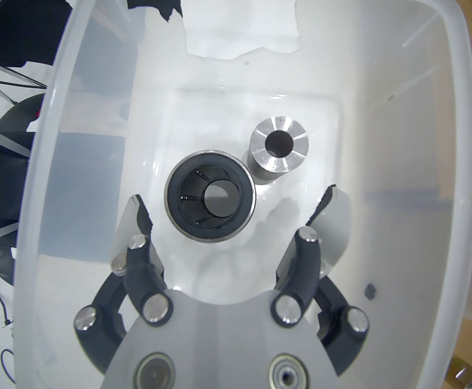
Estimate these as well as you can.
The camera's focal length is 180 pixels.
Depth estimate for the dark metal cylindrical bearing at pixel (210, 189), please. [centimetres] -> Approximately 16.7 cm.
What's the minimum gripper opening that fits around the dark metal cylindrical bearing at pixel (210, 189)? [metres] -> I'd put it at 0.050 m.
